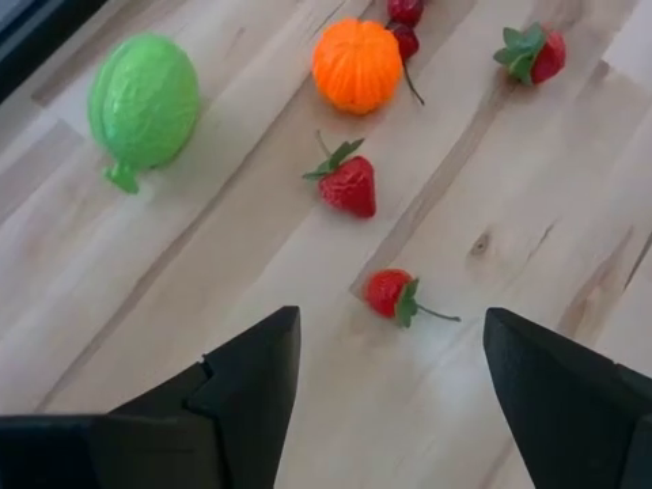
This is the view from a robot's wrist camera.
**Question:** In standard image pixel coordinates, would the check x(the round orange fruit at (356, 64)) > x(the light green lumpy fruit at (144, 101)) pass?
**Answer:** Yes.

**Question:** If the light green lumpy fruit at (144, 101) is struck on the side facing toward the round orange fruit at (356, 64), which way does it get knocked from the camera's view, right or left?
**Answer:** Left.

